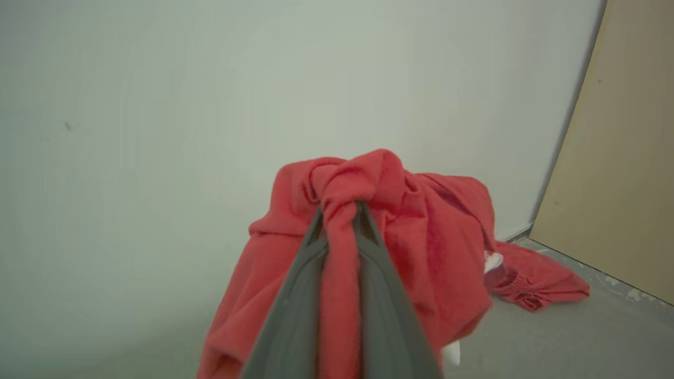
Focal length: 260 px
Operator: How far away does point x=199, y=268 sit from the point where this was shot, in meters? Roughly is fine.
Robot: About 0.43 meters.
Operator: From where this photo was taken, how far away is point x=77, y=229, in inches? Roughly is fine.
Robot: About 13 inches.
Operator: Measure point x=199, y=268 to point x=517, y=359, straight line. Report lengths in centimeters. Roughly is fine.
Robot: About 48 centimeters.
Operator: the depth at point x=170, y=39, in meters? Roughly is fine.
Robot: About 0.31 meters.
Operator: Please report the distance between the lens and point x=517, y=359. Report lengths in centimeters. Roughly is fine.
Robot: About 28 centimeters.
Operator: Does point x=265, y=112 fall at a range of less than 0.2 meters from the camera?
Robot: No.
